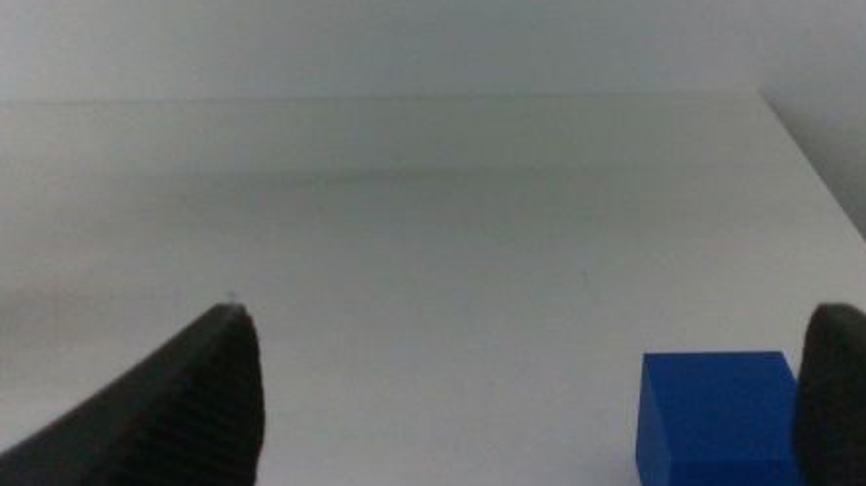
how much to nudge the hand left or right for the blue cube at 718,414 Right: 69 mm.
From the fingertips, how far forward (along the gripper axis) is the blue cube at 718,414? 135 mm.
vertical distance from gripper axis to the blue cube at 718,414 (gripper frame)? Down: 107 mm.
